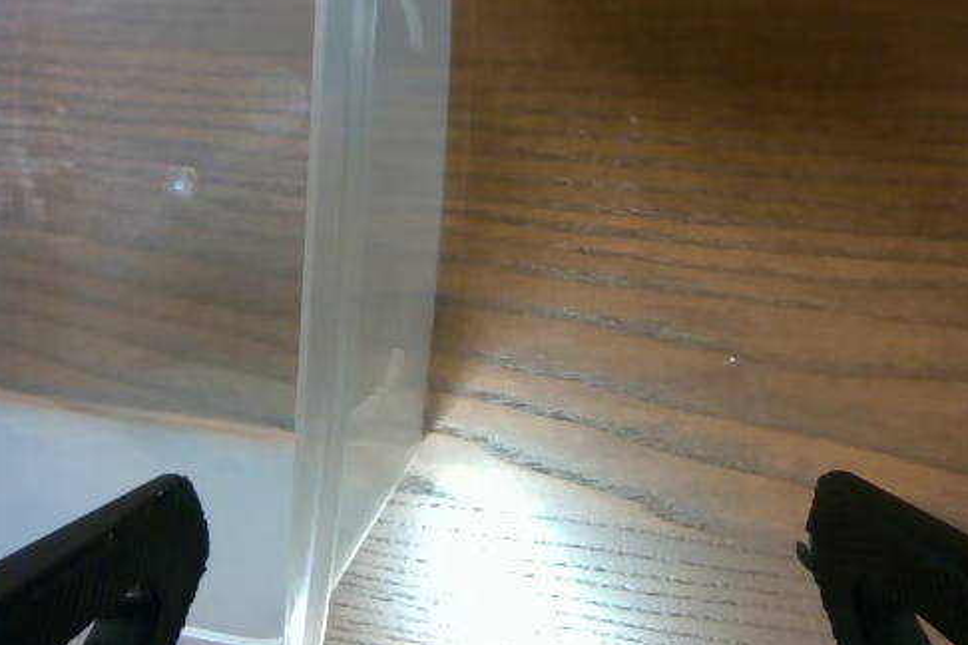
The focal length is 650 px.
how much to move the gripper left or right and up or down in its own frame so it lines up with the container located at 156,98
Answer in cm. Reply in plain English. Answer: You'd move 11.1 centimeters left and 4.2 centimeters up.
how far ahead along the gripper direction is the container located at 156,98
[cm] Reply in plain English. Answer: Approximately 14.3 centimeters.
